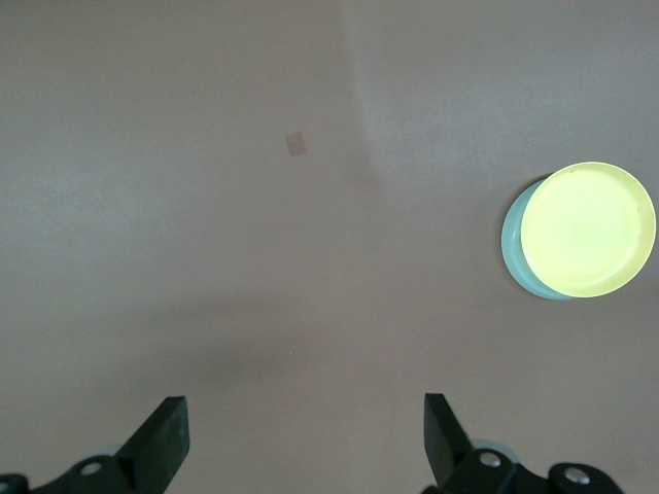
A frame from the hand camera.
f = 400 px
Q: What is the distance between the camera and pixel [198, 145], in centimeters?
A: Around 56 centimeters
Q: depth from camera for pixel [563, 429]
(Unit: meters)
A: Around 0.61 meters
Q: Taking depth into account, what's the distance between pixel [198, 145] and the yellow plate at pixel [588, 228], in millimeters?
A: Around 560 millimeters
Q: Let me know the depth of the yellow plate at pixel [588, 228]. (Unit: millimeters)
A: Around 552 millimeters
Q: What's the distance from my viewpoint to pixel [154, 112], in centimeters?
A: Around 56 centimeters
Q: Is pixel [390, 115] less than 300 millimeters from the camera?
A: No
